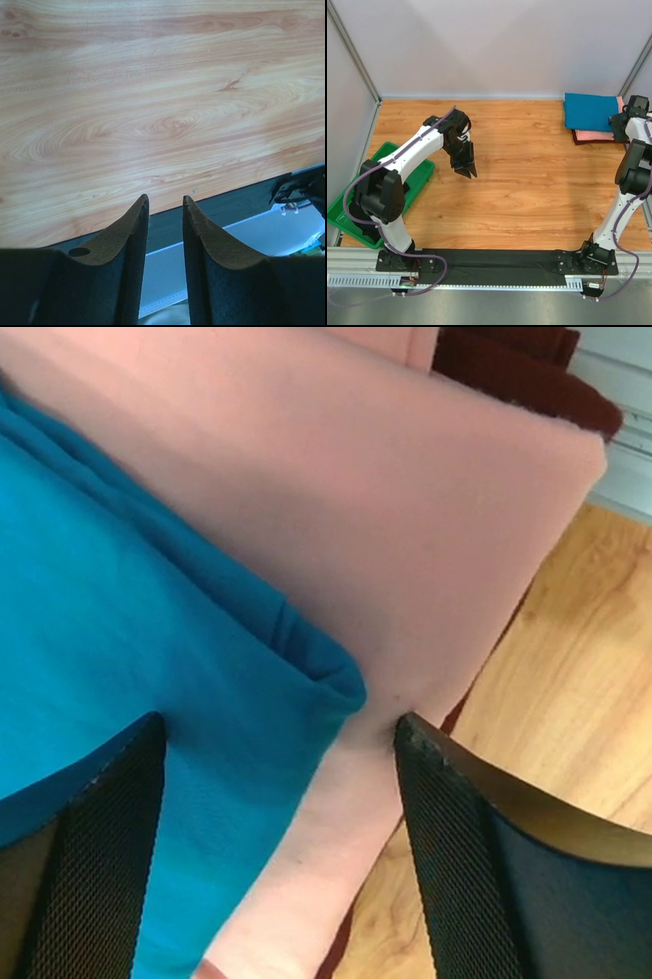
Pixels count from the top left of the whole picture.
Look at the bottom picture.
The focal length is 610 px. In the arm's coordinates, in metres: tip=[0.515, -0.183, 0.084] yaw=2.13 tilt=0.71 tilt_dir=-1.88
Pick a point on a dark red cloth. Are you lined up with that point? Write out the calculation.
Dark red cloth: at (521, 359)
Spot straight below the gripper: (281, 736)
Error right in the picture ≈ 0.042 m
Error up in the picture ≈ 0.084 m
Picture right, in the arm's axes = (cos(yaw), sin(yaw)) = (cos(2.13), sin(2.13)) = (-0.531, 0.848)
Picture up, in the arm's axes = (-sin(yaw), cos(yaw)) = (-0.848, -0.531)
Move = error right × picture right + error up × picture up = 0.042 × (-0.531, 0.848) + 0.084 × (-0.848, -0.531) = (-0.094, -0.009) m
Goal = tip + move = (0.515, -0.183) + (-0.094, -0.009) = (0.421, -0.192) m
Length of the move = √((-0.094)² + (-0.009)²) = 0.094 m
Lined up (within 0.02 m)? 0.094 ≥ 0.02, so no
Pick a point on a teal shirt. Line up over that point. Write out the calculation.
Teal shirt: at (27, 578)
Spot straight below the gripper: (281, 736)
Error right in the picture ≈ -0.067 m
Error up in the picture ≈ 0.035 m
Picture right, in the arm's axes = (cos(yaw), sin(yaw)) = (cos(2.13), sin(2.13)) = (-0.531, 0.848)
Picture up, in the arm's axes = (-sin(yaw), cos(yaw)) = (-0.848, -0.531)
Move = error right × picture right + error up × picture up = -0.067 × (-0.531, 0.848) + 0.035 × (-0.848, -0.531) = (0.006, -0.075) m
Goal = tip + move = (0.515, -0.183) + (0.006, -0.075) = (0.521, -0.258) m
Length of the move = √(0.006² + (-0.075)²) = 0.075 m
Already lined up (within 0.02 m)? 0.075 ≥ 0.02, so no
